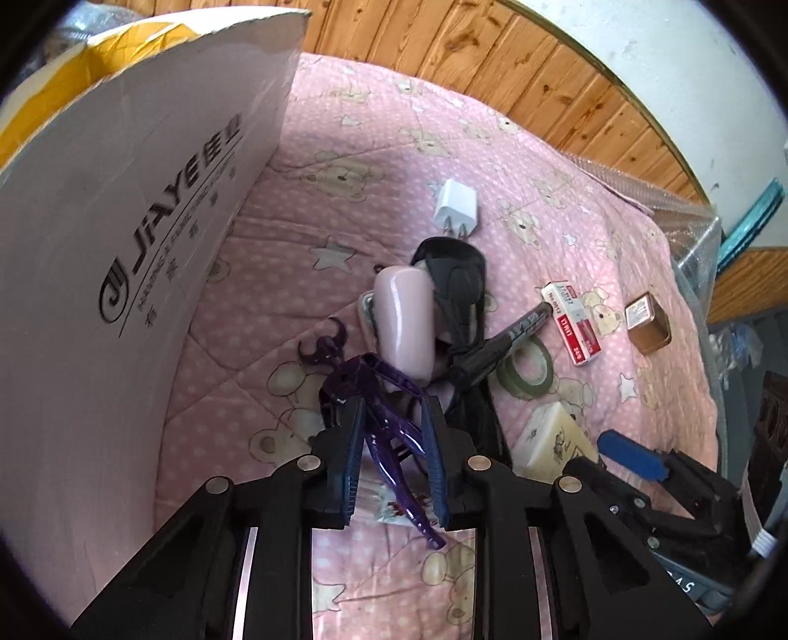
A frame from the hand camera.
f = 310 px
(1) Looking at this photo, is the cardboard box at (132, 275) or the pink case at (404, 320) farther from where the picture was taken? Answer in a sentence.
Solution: In this photo, of the cardboard box at (132, 275) and the pink case at (404, 320), the more distant one is the pink case.
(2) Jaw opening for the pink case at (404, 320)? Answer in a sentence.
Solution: The pink case at (404, 320) measures 1.1 inches across.
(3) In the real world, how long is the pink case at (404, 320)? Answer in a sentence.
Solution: The real-world length of the pink case at (404, 320) comes to approximately 2.0 inches.
